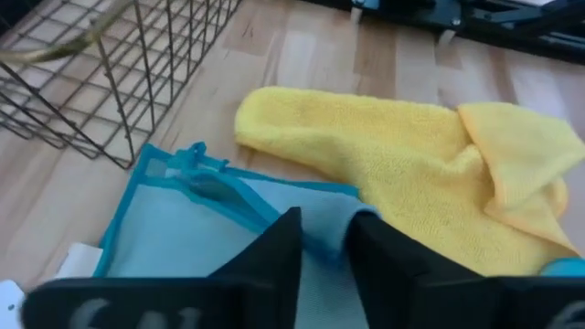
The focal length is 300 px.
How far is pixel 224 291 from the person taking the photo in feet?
0.113

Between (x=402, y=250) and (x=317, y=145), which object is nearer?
(x=402, y=250)

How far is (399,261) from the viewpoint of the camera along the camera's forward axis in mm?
64

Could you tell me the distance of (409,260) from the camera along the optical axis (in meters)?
0.064

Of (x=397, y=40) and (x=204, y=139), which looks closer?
(x=204, y=139)

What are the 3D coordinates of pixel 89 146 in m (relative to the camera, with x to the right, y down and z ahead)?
(-0.153, -0.016, 0.218)

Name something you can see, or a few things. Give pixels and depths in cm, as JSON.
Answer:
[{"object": "raised cloth", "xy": [322, 239], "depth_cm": 9.6}]

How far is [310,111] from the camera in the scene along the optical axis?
247 millimetres

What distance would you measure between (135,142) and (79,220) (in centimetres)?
6.6

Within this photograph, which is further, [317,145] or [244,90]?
[244,90]

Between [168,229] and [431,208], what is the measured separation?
0.181 metres

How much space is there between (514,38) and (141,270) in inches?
16.80

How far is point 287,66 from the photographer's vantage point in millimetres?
286

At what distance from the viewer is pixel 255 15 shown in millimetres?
320

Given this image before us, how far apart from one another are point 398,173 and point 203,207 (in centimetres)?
13.8

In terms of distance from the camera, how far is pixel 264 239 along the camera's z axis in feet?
0.249

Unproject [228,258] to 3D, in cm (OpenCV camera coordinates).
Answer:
(-3.9, 5.3, 17.3)

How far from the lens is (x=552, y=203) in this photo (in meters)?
0.221
